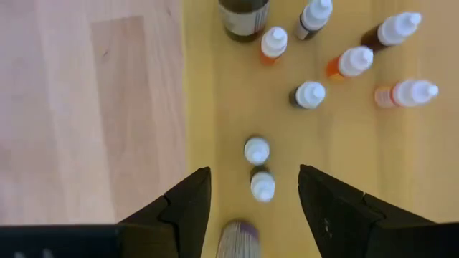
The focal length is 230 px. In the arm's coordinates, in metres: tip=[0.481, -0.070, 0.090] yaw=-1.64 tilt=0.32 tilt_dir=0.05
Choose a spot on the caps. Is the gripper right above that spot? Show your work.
Caps: at (256, 151)
Where the gripper would land: (249, 157)
Error right in the image ≈ 0.004 m
Error up in the image ≈ 0.004 m
Image right, in the arm's axes = (cos(yaw), sin(yaw)) = (cos(-1.64), sin(-1.64)) = (-0.069, -0.998)
Image up, in the arm's axes = (-sin(yaw), cos(yaw)) = (0.998, -0.069)
Move = error right × image right + error up × image up = 0.004 × (-0.069, -0.998) + 0.004 × (0.998, -0.069) = (0.004, -0.004) m
Goal = tip + move = (0.481, -0.070) + (0.004, -0.004) = (0.485, -0.074) m
Distance to move = √(0.004² + (-0.004)²) = 0.006 m
Lined up (within 0.02 m)? 0.006 < 0.02, so yes
